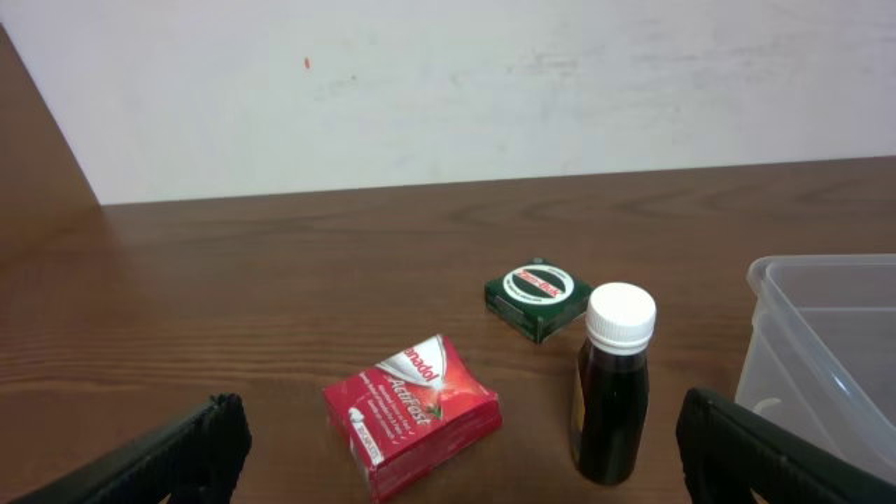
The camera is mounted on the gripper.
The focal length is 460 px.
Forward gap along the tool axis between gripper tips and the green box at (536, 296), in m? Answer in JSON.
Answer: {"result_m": 0.235}
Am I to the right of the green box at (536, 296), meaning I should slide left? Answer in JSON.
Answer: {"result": false}
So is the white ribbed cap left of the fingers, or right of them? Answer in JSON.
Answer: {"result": "right"}
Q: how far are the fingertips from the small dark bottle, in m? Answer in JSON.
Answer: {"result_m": 0.138}
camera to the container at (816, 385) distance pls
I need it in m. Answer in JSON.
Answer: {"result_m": 0.211}
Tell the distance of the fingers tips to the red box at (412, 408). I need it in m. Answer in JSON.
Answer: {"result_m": 0.178}
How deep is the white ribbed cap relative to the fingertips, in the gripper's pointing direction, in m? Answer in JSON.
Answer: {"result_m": 0.098}
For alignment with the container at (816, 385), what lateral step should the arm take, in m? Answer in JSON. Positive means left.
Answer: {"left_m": -0.172}
